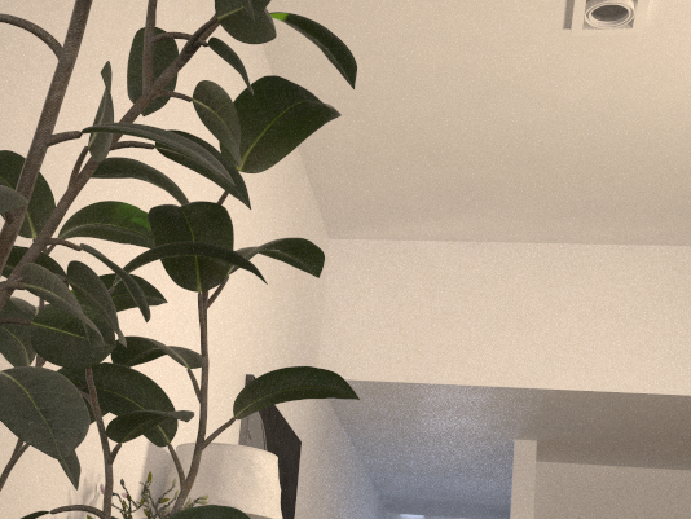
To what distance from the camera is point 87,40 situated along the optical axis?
2.78m

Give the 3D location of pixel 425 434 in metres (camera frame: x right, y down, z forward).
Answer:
(0.51, 1.12, 7.33)

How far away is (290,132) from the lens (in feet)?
5.88

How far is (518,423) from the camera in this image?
22.5 ft

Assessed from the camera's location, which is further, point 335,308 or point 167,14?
point 335,308

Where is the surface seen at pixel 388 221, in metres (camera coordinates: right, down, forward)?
(0.23, -0.20, 6.27)

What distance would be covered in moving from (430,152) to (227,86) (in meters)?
1.56

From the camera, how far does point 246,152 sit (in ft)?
5.88

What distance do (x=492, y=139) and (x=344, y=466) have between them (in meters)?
2.96

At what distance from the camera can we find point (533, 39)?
14.9 feet

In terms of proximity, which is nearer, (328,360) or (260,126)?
(260,126)

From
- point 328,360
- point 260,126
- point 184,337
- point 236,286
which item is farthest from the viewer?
point 328,360

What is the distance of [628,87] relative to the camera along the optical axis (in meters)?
4.83

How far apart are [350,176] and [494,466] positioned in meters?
3.16

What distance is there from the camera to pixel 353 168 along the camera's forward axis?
569 cm

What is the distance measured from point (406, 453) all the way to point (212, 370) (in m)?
4.14

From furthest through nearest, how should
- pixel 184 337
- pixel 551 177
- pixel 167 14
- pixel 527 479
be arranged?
1. pixel 527 479
2. pixel 551 177
3. pixel 184 337
4. pixel 167 14

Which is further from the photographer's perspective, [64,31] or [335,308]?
[335,308]

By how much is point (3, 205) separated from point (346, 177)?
16.2 ft

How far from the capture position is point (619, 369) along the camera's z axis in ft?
20.0

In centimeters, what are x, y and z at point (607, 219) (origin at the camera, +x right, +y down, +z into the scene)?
(133, -19, 604)

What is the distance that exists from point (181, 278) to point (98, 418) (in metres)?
0.27

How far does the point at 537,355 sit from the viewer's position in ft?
20.2
